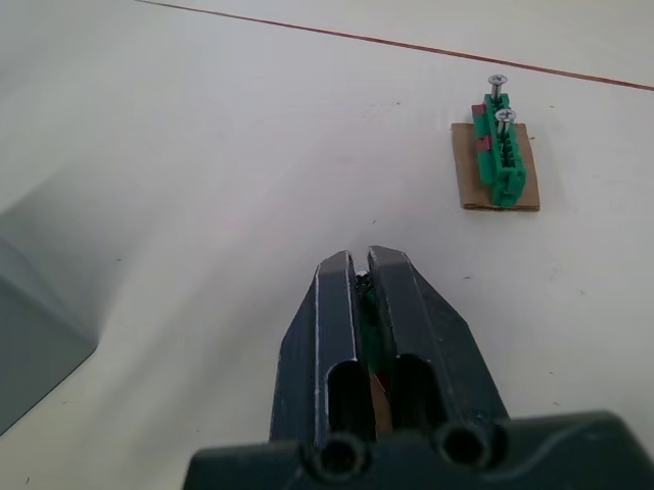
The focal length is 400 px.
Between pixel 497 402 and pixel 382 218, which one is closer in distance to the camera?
pixel 497 402

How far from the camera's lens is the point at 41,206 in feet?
0.55

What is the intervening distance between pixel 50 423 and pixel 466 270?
0.13m

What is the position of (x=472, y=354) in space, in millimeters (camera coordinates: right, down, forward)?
(23, 18, 65)

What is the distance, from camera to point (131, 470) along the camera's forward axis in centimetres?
10.3

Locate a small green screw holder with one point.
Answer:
[370,319]

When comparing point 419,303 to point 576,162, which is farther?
point 576,162

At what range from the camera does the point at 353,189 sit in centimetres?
15.5

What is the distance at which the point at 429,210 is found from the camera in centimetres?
14.6

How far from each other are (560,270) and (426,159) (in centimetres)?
6.3

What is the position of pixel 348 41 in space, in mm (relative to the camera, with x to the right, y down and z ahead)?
(11, -106, 211)

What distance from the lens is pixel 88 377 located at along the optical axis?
120mm

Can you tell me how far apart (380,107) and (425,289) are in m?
0.12

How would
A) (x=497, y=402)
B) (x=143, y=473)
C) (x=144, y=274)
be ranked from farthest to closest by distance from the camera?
(x=144, y=274), (x=143, y=473), (x=497, y=402)

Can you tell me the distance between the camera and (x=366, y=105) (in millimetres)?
180

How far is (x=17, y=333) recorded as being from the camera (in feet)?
0.35

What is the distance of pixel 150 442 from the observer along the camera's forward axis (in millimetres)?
108

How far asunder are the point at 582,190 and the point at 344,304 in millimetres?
116
